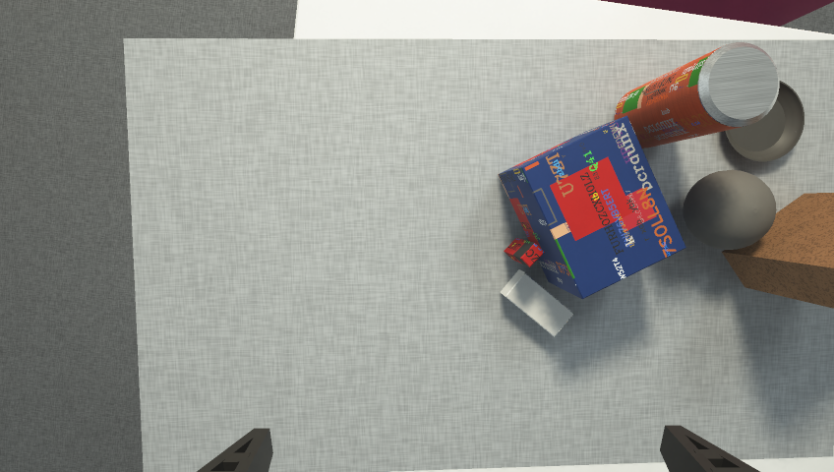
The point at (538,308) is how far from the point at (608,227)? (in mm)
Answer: 101
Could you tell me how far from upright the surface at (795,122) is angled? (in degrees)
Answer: 43
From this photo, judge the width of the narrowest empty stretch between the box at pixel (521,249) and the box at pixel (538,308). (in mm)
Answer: 11
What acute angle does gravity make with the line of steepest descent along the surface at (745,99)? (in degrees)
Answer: 90
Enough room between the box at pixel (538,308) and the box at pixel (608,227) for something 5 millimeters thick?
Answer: yes
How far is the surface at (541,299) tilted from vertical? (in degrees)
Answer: 90
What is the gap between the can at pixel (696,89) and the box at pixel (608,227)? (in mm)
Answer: 25
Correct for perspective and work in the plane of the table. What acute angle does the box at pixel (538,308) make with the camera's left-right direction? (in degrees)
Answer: 40
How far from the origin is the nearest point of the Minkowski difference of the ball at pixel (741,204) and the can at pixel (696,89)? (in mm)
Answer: 41
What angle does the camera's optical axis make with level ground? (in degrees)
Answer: 86
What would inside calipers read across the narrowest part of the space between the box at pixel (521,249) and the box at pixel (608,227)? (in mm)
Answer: 5
